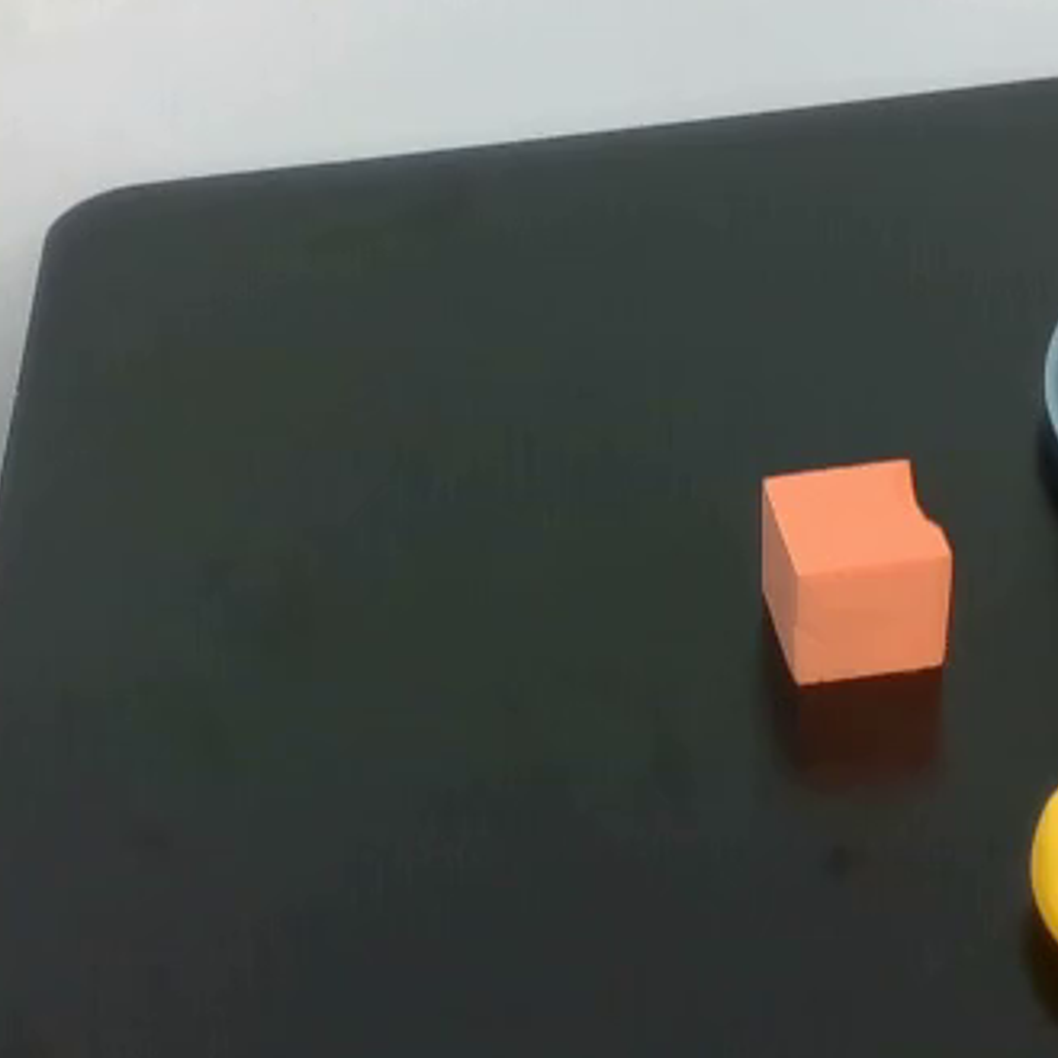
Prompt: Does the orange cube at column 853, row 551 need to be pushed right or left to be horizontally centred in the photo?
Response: left

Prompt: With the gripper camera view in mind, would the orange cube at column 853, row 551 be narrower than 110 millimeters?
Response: Yes.

